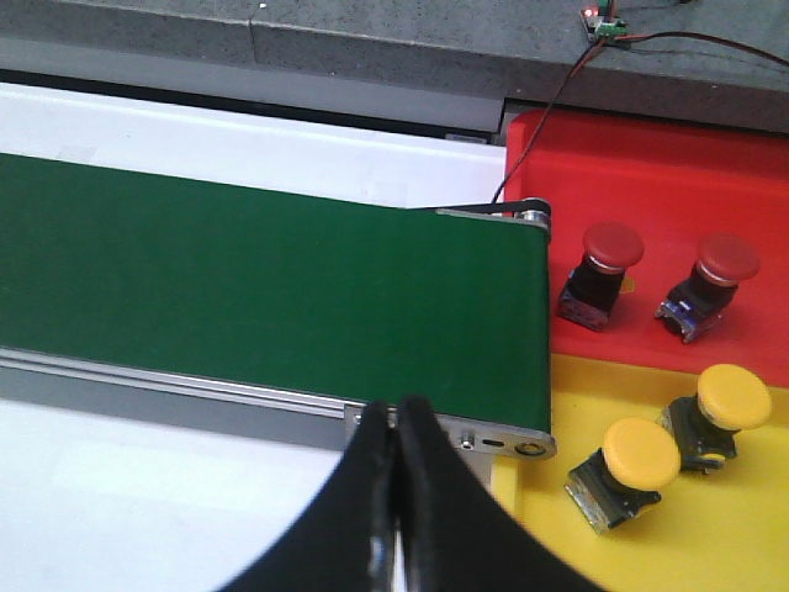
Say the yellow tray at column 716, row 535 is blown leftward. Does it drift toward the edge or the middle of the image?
The middle.
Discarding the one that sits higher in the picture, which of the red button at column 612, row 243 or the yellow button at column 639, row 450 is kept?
The yellow button.
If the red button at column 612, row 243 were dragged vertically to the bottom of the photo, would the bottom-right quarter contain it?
Yes.
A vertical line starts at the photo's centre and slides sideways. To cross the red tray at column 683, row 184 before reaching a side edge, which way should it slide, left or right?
Right.
